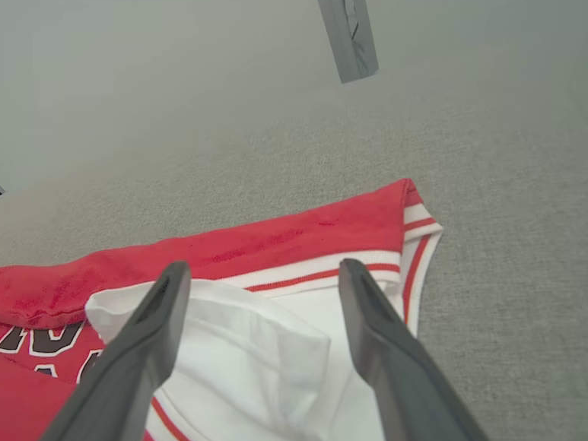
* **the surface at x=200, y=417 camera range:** 15.0 cm
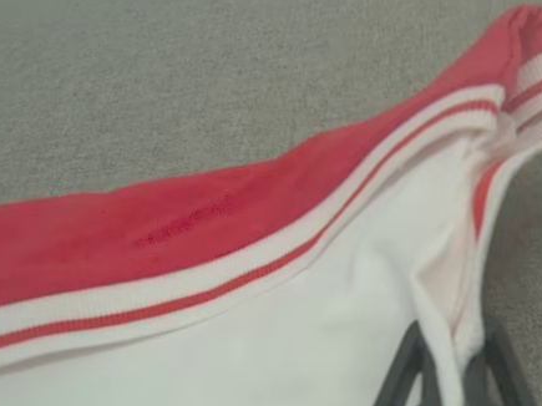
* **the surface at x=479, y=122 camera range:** 11.2 cm
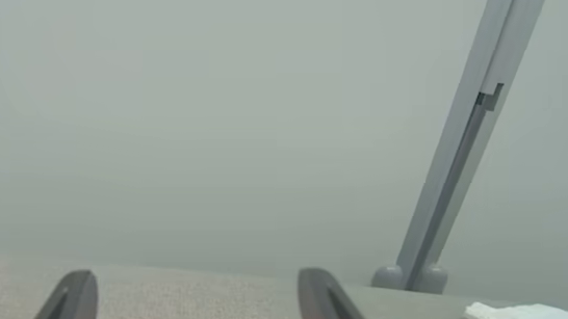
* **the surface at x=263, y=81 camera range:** 63.2 cm
